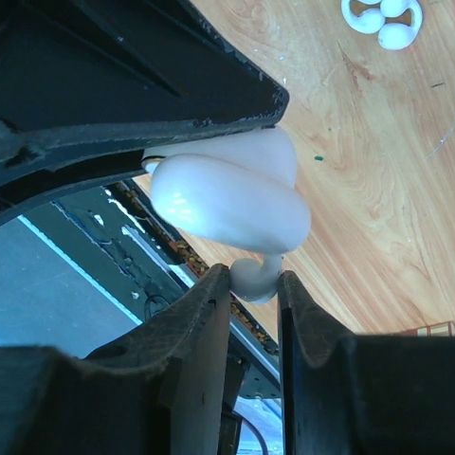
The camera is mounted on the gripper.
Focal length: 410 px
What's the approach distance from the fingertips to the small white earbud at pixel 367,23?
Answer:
13.6 centimetres.
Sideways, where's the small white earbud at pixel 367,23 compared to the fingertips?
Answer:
Right: 5.7 centimetres.
